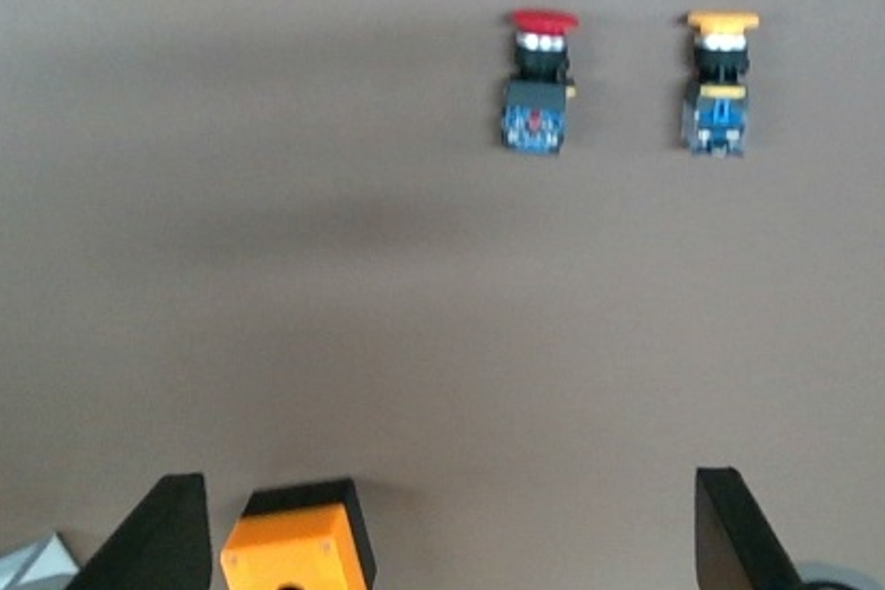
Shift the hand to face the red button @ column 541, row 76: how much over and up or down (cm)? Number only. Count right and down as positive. +3.3, -8.4
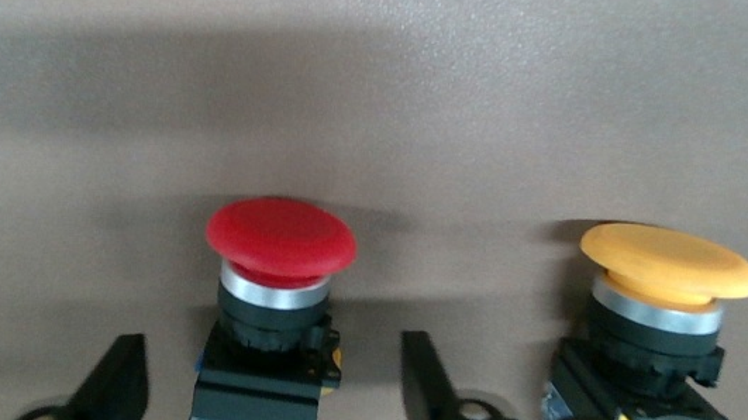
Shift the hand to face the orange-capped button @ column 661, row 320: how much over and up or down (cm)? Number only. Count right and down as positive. +9.7, -2.2
